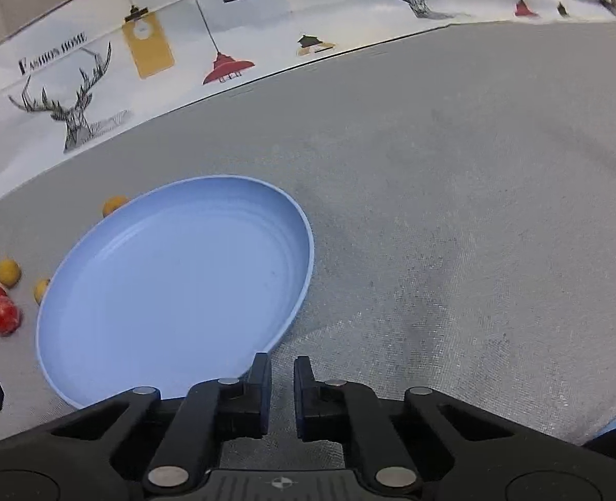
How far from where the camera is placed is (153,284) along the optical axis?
0.718ft

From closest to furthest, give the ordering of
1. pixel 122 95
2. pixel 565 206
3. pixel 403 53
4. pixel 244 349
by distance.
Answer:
pixel 244 349 → pixel 565 206 → pixel 403 53 → pixel 122 95

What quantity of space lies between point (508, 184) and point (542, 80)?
0.246m

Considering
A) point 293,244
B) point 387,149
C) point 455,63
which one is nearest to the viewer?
point 293,244

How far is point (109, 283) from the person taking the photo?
222 millimetres

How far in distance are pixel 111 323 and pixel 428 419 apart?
7.54 inches

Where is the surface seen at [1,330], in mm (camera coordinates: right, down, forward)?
(-253, 62, 241)

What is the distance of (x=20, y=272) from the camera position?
0.305 m

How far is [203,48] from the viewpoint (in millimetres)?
544

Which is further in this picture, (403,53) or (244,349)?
(403,53)

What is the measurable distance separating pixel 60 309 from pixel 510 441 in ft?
0.803

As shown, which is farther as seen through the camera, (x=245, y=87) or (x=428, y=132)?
(x=245, y=87)

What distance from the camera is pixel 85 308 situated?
0.210 meters

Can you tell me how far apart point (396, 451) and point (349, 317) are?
141 millimetres

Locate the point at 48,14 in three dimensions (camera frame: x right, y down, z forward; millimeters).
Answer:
(-417, -403, 443)

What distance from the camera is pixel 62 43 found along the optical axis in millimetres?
476

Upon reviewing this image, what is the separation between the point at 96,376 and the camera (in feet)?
0.585

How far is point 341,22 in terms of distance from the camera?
1.855 ft

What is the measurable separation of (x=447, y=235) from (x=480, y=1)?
2.106ft

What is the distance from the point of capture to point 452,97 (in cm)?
36.3

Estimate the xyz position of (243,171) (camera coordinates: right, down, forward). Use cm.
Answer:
(-5.6, -6.9, 33.1)

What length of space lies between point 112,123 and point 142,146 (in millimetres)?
142

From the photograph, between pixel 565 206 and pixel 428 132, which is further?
pixel 428 132
